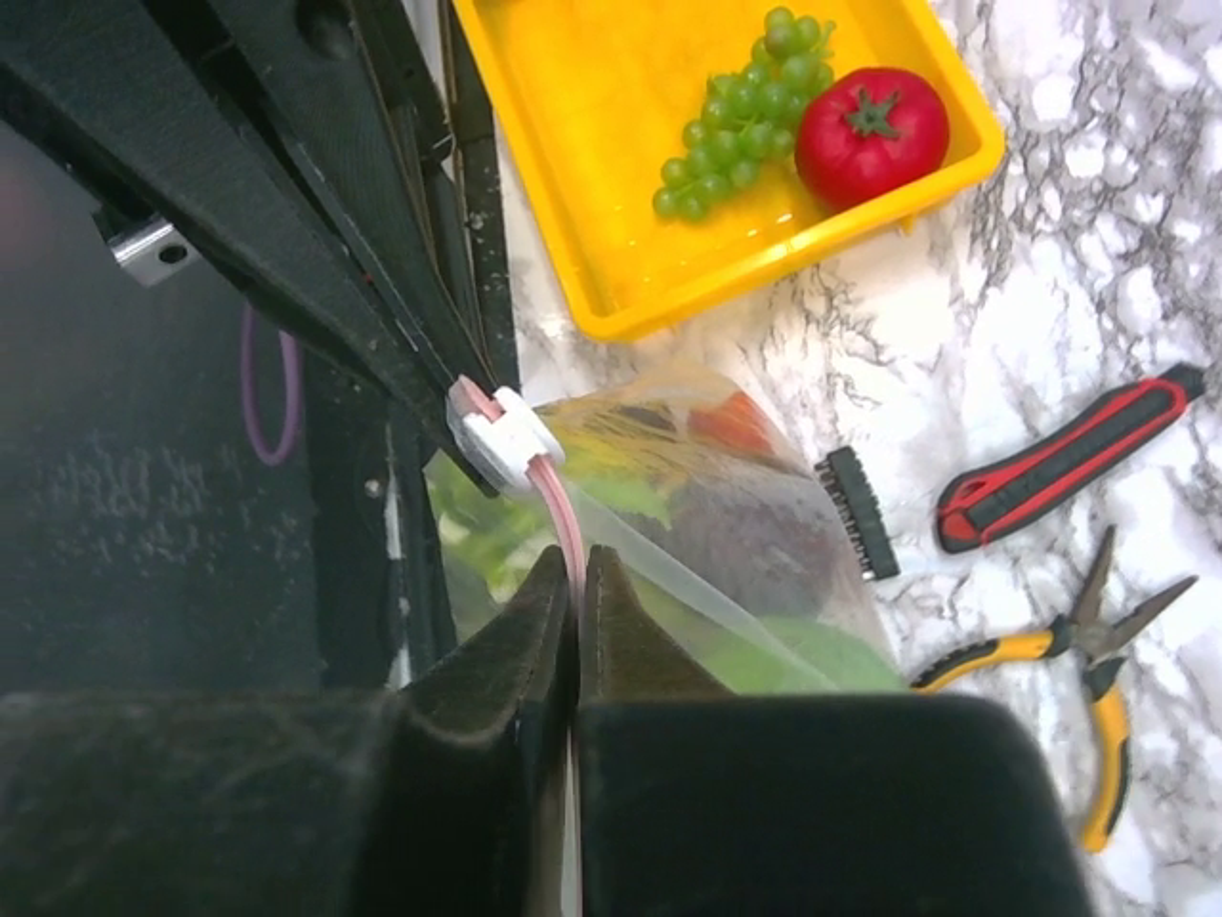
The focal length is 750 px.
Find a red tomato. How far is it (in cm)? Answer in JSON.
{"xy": [875, 132], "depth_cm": 39.7}
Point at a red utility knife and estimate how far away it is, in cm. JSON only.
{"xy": [990, 501], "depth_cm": 40.0}
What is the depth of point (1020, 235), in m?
0.437
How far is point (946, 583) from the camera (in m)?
0.415
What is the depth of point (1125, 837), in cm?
37.7
